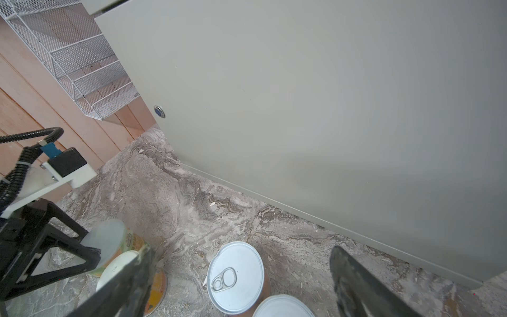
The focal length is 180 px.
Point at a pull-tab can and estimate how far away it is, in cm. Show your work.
Position in the image: (238, 285)
Edge pixels: (212, 259), (262, 300)
Apparent size = sqrt((262 - 212)^2 + (300 - 259)^2) = 65 px
Physical size: about 7.7 cm
Depth = focal length * physical size / apparent size = 180 * 7.7 / 65 = 21.3 cm
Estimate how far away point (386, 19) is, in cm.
11.0
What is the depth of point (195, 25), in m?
0.19
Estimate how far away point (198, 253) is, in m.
0.32
